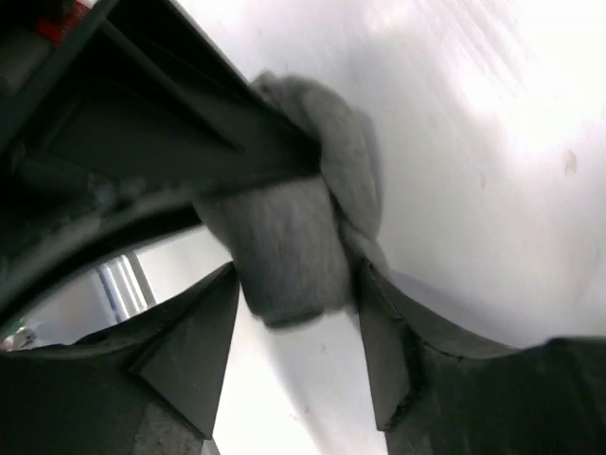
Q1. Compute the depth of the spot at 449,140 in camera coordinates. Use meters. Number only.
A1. 0.119

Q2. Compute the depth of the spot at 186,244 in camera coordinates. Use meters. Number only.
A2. 0.238

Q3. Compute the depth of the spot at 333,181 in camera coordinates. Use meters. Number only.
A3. 0.131

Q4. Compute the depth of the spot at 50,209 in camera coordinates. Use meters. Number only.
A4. 0.071

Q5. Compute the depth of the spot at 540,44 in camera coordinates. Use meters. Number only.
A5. 0.098

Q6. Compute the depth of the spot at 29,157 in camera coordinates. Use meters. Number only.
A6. 0.071

